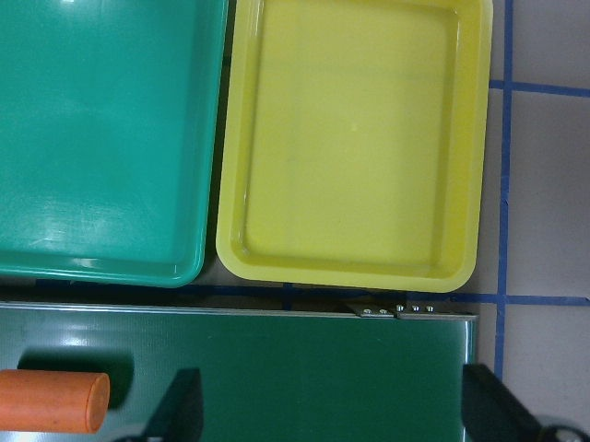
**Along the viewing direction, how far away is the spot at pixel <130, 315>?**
36.7cm

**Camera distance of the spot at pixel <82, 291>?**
42.1cm

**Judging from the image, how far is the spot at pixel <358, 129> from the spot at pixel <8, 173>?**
35.2cm

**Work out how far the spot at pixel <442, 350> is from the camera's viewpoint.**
39.2cm

